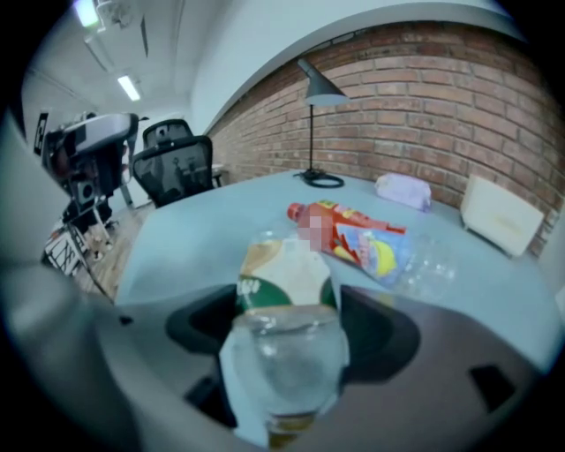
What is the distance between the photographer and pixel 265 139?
949 mm

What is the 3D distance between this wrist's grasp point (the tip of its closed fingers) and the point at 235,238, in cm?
13.6

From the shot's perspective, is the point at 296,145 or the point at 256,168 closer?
the point at 296,145

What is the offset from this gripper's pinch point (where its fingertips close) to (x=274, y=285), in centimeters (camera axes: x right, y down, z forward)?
(0.0, -1.4, -3.2)

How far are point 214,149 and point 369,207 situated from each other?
2.954 metres

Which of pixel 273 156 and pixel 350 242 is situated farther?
pixel 273 156

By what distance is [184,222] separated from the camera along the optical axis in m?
0.278

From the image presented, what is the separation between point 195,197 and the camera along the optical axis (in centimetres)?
45.7

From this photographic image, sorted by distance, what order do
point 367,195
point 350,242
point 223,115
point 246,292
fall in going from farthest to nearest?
point 223,115 > point 367,195 > point 350,242 > point 246,292

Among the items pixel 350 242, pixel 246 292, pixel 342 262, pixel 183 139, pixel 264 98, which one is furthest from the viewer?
pixel 264 98

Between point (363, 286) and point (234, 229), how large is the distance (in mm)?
223

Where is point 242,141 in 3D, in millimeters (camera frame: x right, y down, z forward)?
(-485, -849, 1262)

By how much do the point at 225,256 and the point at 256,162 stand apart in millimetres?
1192

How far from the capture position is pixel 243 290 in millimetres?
76

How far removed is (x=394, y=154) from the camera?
1.274 ft

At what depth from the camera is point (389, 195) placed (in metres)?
0.309

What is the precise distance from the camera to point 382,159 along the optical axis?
0.430 m

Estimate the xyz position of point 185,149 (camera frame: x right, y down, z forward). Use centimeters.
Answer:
(-56.8, -39.7, 58.1)

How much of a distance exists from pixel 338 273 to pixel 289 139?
0.852 metres

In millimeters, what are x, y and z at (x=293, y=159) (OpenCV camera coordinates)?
(39, -395, 808)

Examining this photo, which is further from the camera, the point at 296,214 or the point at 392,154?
the point at 392,154

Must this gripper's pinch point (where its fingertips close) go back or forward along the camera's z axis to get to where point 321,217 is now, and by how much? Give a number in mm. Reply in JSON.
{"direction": "forward", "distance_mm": 43}

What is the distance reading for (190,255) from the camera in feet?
0.588

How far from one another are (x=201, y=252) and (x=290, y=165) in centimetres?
80.0

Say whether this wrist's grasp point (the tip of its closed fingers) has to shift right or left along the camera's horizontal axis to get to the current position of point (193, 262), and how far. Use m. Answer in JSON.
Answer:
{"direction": "left", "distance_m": 0.130}

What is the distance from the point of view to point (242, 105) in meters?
1.006

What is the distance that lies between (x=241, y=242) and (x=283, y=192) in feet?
0.792
